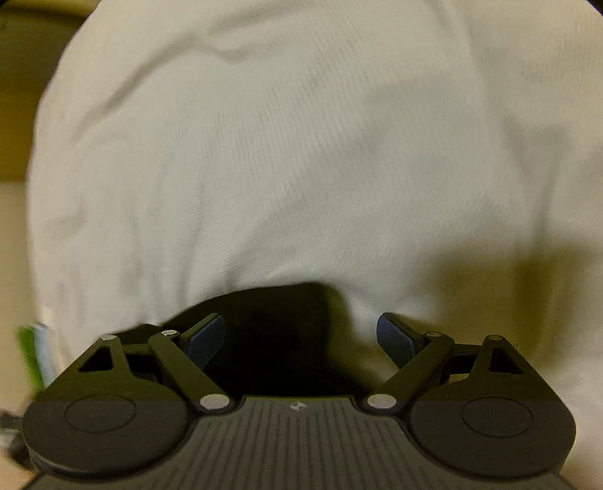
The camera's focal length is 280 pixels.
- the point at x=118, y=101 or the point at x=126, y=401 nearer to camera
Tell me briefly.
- The point at x=126, y=401, I think.
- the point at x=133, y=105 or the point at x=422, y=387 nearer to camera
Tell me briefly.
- The point at x=422, y=387, I think.
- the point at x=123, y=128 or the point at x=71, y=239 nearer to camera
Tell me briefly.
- The point at x=123, y=128, I think.
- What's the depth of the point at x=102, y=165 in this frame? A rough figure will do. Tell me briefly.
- About 8in.
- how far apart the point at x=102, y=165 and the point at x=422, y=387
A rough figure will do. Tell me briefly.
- Estimated: 11in.
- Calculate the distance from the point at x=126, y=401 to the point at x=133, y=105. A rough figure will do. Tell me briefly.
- Close to 8in.
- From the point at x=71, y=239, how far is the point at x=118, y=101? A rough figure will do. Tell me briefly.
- My estimate is 7in.
